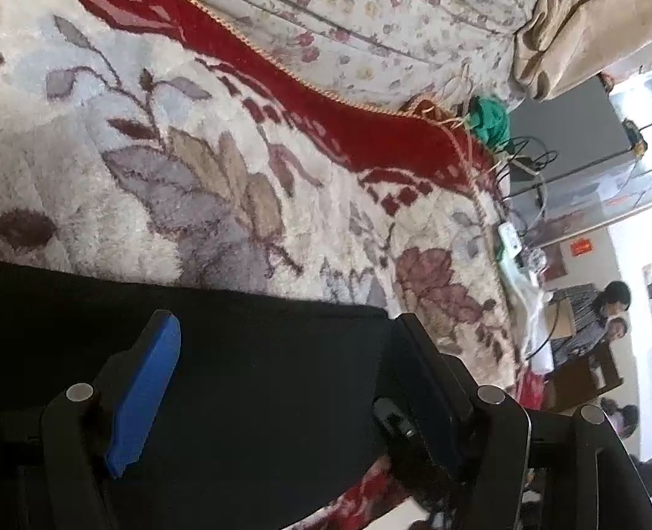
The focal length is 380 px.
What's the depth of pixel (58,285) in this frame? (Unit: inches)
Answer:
4.3 in.
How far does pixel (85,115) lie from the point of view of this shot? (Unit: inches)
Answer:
5.8 in.
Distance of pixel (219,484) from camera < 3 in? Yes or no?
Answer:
No.
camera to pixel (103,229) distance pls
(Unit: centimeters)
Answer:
14.1 cm.
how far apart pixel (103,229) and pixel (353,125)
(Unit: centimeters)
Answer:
42.7 cm.
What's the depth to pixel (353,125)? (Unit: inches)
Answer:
19.8 in.
